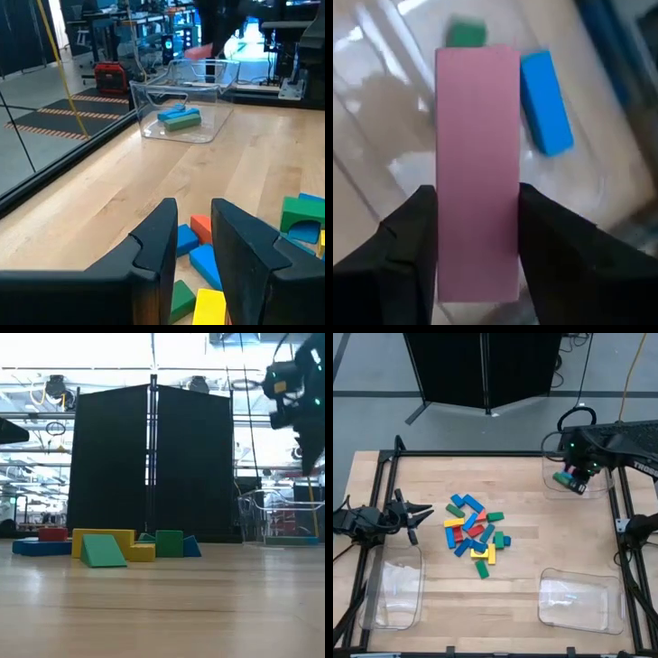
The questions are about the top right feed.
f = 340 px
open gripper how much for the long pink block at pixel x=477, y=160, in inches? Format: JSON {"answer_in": 0.9}
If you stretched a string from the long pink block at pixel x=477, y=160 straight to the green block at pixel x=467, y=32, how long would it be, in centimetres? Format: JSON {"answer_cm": 15.0}
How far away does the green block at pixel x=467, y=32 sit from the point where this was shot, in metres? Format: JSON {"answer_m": 0.222}
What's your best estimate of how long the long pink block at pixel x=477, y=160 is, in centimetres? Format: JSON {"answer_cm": 7.2}
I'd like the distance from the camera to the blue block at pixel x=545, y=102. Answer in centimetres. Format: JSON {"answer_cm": 24.1}
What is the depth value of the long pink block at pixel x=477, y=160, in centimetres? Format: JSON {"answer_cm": 9.4}
